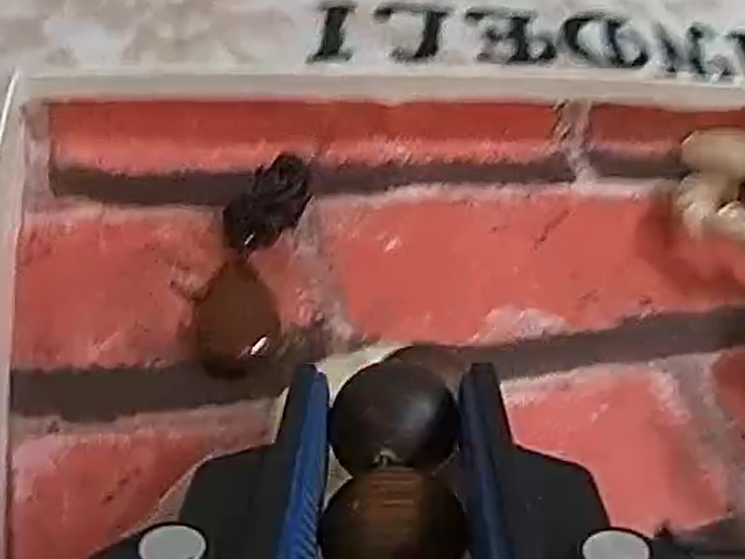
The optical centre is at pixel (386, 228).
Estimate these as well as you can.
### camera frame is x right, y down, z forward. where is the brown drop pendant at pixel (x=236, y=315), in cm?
(-4.4, 3.7, 23.6)

